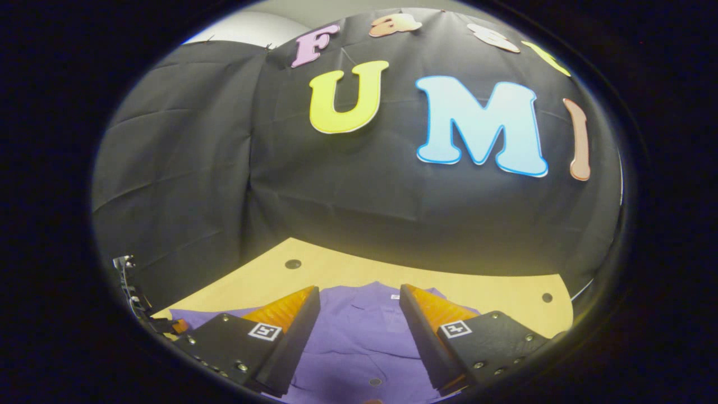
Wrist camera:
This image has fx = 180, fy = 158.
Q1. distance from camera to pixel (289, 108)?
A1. Depth: 59.8 cm.

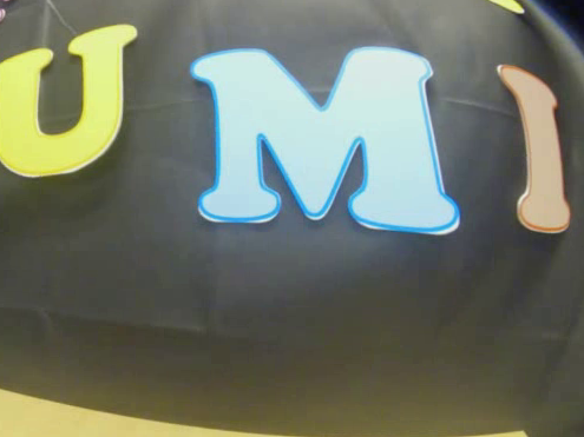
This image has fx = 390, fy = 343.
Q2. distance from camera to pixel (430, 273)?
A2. Depth: 49.8 cm.

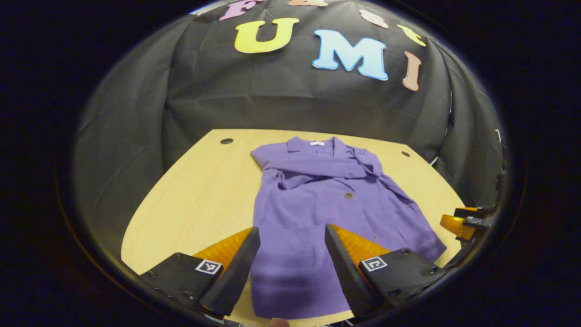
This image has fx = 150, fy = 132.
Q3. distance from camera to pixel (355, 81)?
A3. Depth: 54.6 cm.

